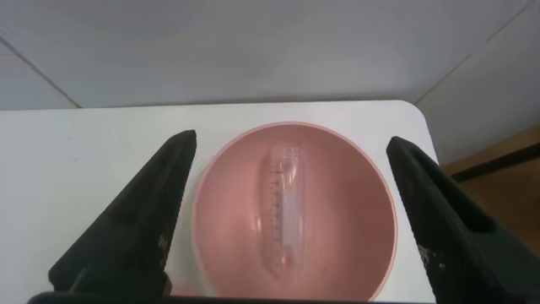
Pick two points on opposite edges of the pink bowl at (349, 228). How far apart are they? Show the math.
Physical size ≈ 14.6 cm
Edge pixels: (194, 207), (394, 213)
Size in the image = √((394 − 194)² + (213 − 207)²) = 200 px
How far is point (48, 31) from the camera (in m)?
0.191
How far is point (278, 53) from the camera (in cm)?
23.5
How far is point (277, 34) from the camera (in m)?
0.214
